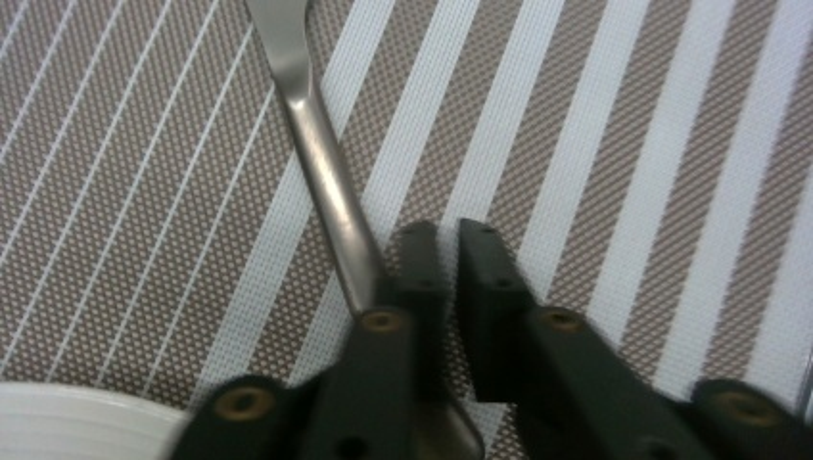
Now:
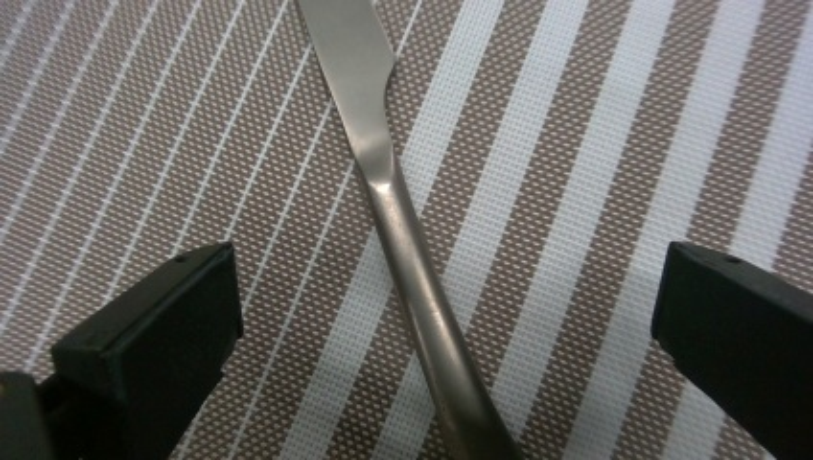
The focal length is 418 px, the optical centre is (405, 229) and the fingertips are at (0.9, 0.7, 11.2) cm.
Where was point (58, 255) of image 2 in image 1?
out of view
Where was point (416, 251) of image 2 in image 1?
[332, 167]
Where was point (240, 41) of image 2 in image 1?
out of view
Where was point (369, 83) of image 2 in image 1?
[288, 6]
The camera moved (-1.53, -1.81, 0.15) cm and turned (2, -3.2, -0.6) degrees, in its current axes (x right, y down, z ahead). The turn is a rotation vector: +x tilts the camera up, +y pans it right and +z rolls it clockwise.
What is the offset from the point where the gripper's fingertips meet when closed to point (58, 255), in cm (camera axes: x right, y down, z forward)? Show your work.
In image 1: out of view, so can't triangulate
Depth ≈ 11.9 cm
Right of the camera = (x - centre x) · depth / focal length = (58 - 405) · 11.9 / 418 = -9.9 cm
Down from the camera = (y - centre y) · depth / focal length = (255 - 229) · 11.9 / 418 = 0.7 cm
From the fingertips = (right, down, depth) - fingertips = (-9.9, 0.7, 11.9) - (0.9, 0.7, 11.2) = (-10.8, 0.0, 0.7) cm
Between the fingers? no
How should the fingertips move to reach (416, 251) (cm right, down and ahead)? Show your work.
In image 1: (332, 167)
Lens distortion: small
Corrected for the turn = (332, 167) rotated by (-2, 3.2, 0.6) degrees = (357, 182)
Disparity in y = 182 - 251 = -69 px
Pixels from centre = 182 - 229 = -47 px
Depth = (focal length · move down - pixels from centre · move ahead) / disparity = (418 · (-1.81) - (-47) · 0.15) / (-69) = (-756.58 - (-7.05)) / (-69) = -749.53 / (-69) = 10.9 cm
Right of the camera = (x - centre x) · depth / focal length = (416 - 405) · 10.9 / 418 = 0.3 cm
Down from the camera = (y - centre y) · depth / focal length = (251 - 229) · 10.9 / 418 = 0.6 cm
From the fingertips = (right, down, depth) - fingertips = (0.3, 0.6, 10.9) - (0.9, 0.7, 11.2) = (-0.6, -0.1, -0.3) cm
Between the fingers? yes
